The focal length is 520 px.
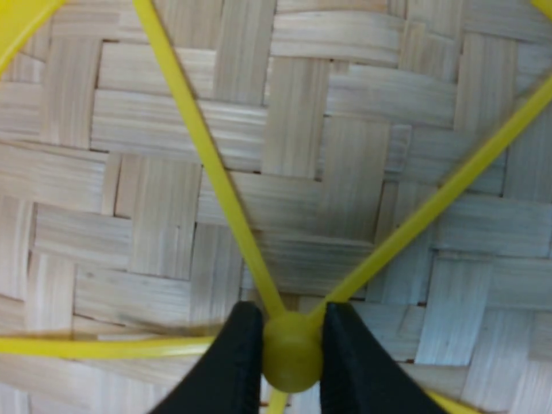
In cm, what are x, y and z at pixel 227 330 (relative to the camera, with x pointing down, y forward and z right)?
(2.4, 9.9, -0.9)

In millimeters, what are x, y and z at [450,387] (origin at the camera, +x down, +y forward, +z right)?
(47, 135, 46)

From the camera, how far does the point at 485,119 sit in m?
0.134

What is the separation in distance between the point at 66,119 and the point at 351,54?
7.7 cm

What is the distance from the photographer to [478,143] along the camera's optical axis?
13.4 cm

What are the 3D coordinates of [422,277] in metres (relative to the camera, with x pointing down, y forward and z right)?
(0.018, 0.135, 0.038)

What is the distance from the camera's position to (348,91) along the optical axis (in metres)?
0.133

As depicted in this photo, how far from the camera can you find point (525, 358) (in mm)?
137

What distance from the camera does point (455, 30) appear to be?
13.3 cm

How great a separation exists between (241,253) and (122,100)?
51 mm

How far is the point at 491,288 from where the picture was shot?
0.136 m

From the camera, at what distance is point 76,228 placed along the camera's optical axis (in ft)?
0.463

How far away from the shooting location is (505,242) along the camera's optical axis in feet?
0.444

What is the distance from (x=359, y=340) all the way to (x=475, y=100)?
7.4cm

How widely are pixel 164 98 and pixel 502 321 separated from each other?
10.7cm

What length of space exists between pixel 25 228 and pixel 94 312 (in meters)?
0.030

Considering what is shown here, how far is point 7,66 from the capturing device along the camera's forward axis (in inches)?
5.63

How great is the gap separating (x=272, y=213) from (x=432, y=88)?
52mm
